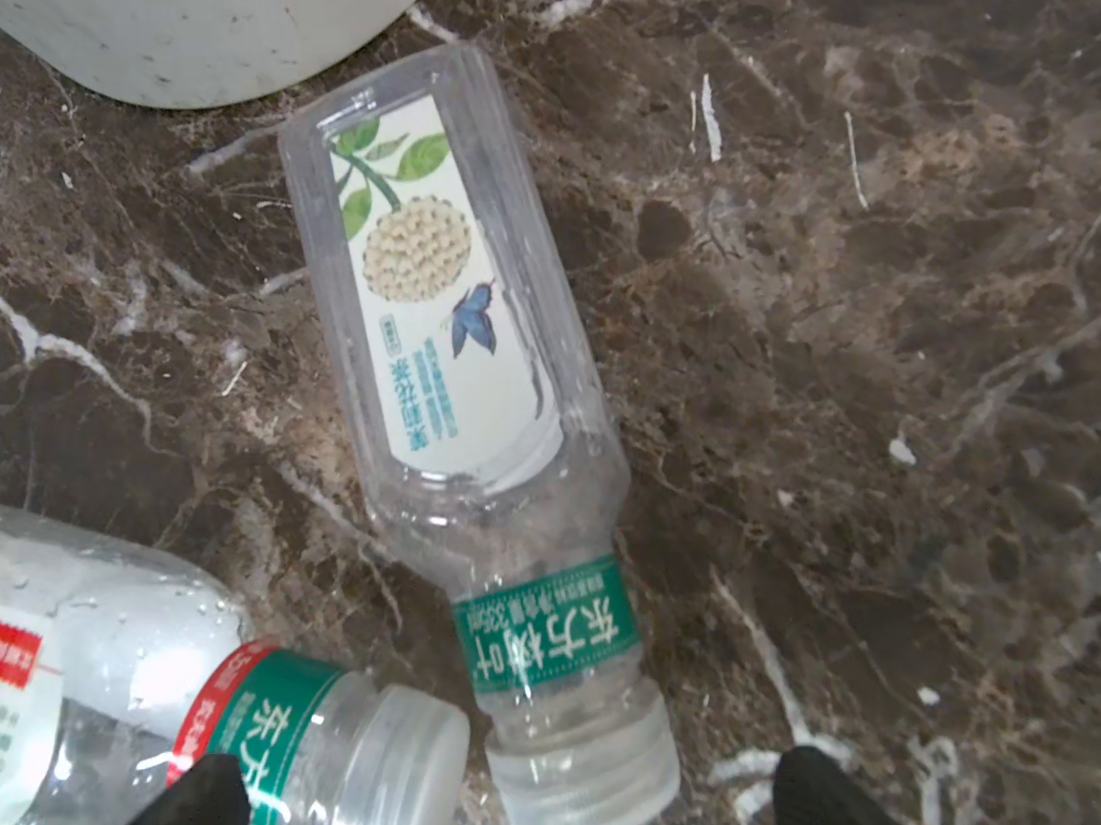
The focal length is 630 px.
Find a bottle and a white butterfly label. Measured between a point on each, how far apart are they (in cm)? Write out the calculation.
Bottle: at (494, 468), depth ≈ 12.4 cm
White butterfly label: at (457, 379), depth ≈ 12.7 cm
Gap across the image ≈ 1.8 cm
Depth gap = 12.7 - 12.4 = 0.3 cm
Straight-line distance = √(gap across the image² + depth gap²) = √(1.8² + 0.3²) = 1.8 cm
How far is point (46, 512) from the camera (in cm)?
21.0
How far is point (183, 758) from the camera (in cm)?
13.3
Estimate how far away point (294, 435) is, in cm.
19.7
